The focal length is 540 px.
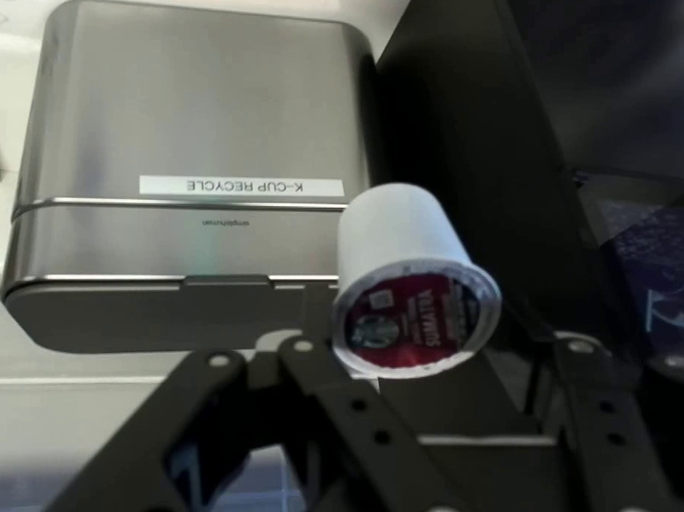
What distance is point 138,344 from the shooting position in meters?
0.35

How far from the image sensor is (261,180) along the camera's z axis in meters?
0.32

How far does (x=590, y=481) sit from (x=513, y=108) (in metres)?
0.23

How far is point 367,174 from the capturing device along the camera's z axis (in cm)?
34.4

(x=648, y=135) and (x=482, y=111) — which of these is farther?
(x=648, y=135)

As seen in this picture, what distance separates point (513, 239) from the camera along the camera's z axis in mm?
270

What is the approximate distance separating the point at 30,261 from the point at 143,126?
10.3 centimetres

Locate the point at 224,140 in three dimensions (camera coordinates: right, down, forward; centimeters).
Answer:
(-7.1, -7.0, 32.8)

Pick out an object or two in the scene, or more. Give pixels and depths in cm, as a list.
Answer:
- bin [207, 103]: 33.8 cm
- coffee pod [414, 280]: 15.0 cm
- label [240, 186]: 31.5 cm

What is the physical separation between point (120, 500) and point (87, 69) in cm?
31.7

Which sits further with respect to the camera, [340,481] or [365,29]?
[365,29]

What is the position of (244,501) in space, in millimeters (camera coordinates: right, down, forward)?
(-84, 213, 464)

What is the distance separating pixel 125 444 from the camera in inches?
3.50

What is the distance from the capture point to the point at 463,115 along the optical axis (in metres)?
0.32

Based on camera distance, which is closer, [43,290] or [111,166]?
[43,290]

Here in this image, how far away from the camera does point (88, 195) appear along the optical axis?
28.7cm

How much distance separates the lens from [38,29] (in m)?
0.38

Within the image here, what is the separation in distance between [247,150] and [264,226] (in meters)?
0.05
